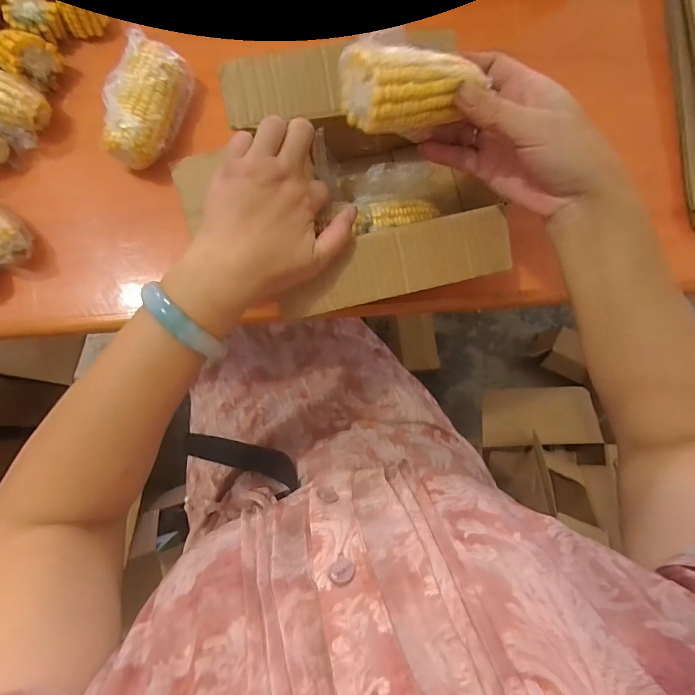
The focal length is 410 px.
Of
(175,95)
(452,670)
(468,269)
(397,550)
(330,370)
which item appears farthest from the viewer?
(330,370)

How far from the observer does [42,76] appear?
39.7 cm

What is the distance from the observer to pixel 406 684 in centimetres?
15.2

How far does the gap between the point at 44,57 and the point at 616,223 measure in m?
0.52

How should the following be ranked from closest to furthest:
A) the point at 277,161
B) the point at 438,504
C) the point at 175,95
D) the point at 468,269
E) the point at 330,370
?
the point at 438,504, the point at 277,161, the point at 468,269, the point at 175,95, the point at 330,370

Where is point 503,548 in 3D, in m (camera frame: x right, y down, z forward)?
(0.080, 0.103, 0.210)

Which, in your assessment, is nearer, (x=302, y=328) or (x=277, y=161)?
(x=277, y=161)

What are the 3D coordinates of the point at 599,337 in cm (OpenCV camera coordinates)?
(19.3, -0.7, 31.3)

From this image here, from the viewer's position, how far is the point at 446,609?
180 mm

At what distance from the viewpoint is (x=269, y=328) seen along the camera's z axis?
1.975 ft

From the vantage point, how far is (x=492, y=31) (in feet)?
1.92

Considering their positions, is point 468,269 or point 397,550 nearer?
point 397,550

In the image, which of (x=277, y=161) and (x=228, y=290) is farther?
(x=277, y=161)

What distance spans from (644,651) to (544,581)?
4.0 cm

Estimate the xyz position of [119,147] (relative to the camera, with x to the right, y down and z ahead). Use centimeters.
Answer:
(-20.6, -18.0, 36.9)

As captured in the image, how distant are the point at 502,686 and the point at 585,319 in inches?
10.07

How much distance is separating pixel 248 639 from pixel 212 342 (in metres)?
0.17

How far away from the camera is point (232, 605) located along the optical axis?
0.19 m

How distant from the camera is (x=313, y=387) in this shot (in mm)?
570

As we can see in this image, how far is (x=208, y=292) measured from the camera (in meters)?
0.27

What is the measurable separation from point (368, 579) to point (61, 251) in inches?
16.15

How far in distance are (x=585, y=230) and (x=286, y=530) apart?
28.6 centimetres

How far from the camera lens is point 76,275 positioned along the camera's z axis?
0.40 m
